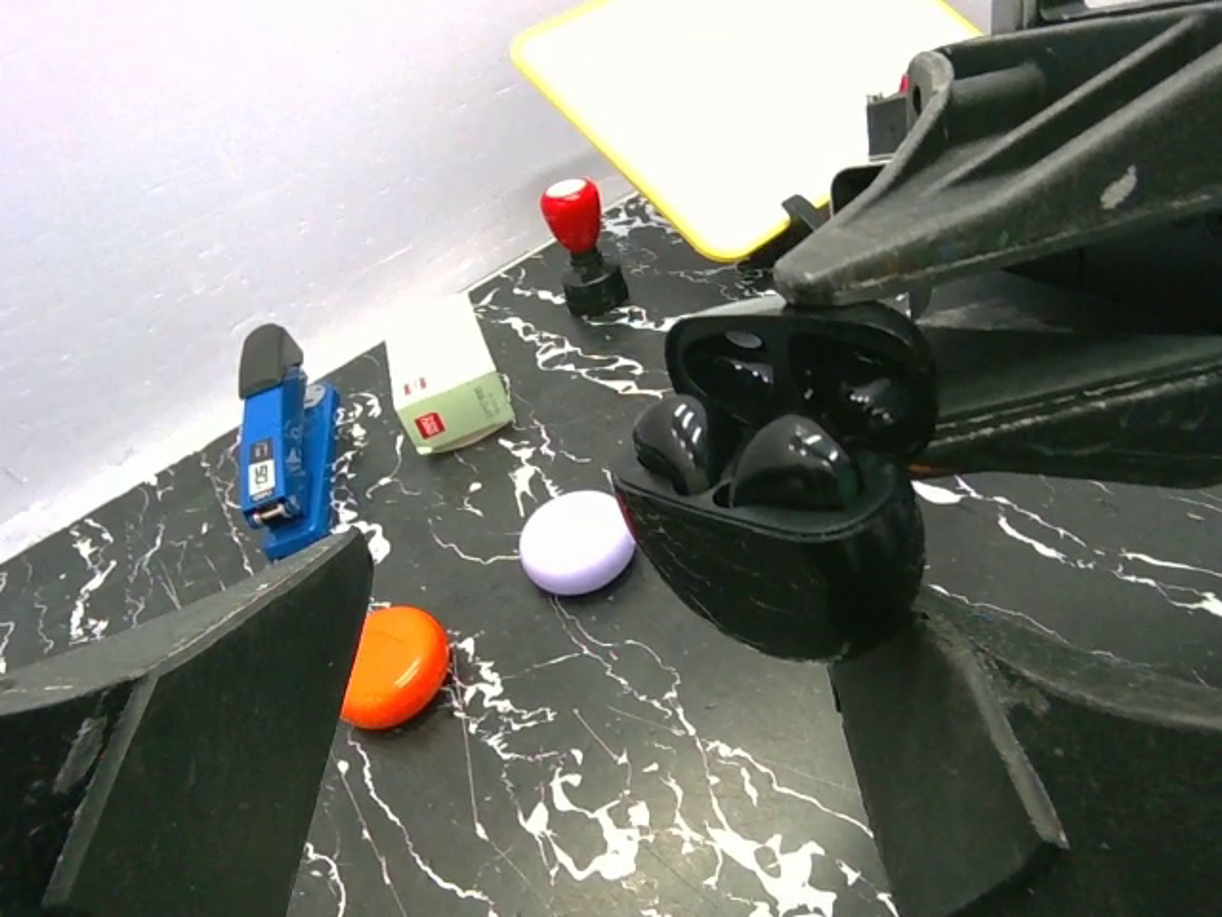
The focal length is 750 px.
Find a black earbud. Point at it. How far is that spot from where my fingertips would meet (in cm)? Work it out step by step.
Where the fingertips would meet: at (587, 558), depth ≈ 14.9 cm
Black earbud: at (791, 467), depth ≈ 9.2 cm
Ahead = object depth - fingertip depth = 9.2 - 14.9 = -5.7 cm
Right of the fingertips ≈ 2.6 cm
Down from the fingertips ≈ -1.8 cm
Total distance = √(ahead² + right² + down²) = √((-5.7)² + 2.6² + (-1.8)²) = 6.5 cm
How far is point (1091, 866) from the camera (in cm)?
6.7
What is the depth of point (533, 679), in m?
0.28
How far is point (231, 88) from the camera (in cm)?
44.3
